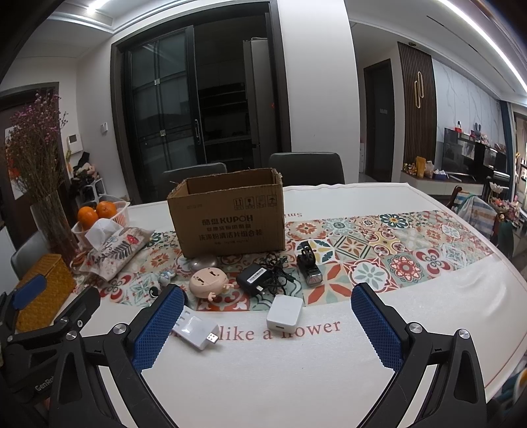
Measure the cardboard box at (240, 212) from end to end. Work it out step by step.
True size ≈ 22.3 cm
Edge pixels: (171, 219), (283, 208)
Size in pixels = √((283 − 171)² + (219 − 208)²) = 113 px
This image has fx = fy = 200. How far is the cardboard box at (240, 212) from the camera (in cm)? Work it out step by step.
Depth = focal length × true size ÷ size in pixels = 200 × 22.3 ÷ 113 = 39.5 cm
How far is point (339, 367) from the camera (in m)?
0.20
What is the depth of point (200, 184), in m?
0.48
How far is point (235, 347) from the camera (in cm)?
24.6
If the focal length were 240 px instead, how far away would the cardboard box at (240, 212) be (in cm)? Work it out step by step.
Depth = focal length × true size ÷ size in pixels = 240 × 22.3 ÷ 113 = 47.4 cm
